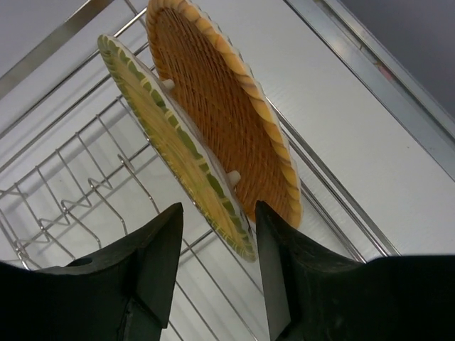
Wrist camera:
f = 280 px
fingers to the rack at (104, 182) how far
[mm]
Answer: about 213 mm
